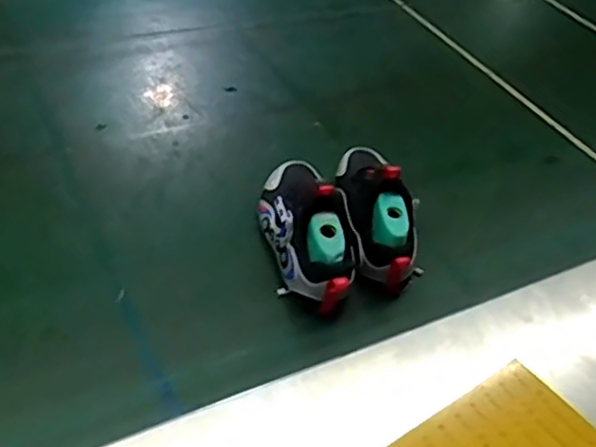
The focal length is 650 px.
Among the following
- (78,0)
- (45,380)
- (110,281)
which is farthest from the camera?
(78,0)

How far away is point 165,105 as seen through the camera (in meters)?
0.792

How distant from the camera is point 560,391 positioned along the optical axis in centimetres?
53.7

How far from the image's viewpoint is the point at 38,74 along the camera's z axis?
75.8 centimetres

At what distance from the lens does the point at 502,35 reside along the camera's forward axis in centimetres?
103.5

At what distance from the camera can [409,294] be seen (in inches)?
25.28

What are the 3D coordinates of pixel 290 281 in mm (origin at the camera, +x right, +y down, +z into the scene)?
(-7, 53, 592)

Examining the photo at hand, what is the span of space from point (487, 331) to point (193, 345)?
257 mm

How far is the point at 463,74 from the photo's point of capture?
938mm

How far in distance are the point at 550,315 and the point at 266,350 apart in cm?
26.9

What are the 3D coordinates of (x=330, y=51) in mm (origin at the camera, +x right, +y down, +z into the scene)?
(45, -239, 910)

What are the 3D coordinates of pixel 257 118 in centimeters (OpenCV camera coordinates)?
(-5.1, -13.2, 82.0)

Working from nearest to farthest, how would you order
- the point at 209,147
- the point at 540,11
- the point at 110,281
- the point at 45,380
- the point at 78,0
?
the point at 45,380 → the point at 110,281 → the point at 209,147 → the point at 78,0 → the point at 540,11

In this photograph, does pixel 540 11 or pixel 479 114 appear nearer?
pixel 479 114

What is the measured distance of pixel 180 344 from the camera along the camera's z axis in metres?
0.551

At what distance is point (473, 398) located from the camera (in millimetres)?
510

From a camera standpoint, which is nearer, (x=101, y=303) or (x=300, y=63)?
(x=101, y=303)

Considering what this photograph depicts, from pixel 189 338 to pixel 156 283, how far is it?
70mm

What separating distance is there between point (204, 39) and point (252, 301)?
47.5 cm

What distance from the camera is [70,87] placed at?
2.493ft

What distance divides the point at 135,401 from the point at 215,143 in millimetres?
336

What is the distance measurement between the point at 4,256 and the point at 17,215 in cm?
5.3

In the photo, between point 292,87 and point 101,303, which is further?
point 292,87
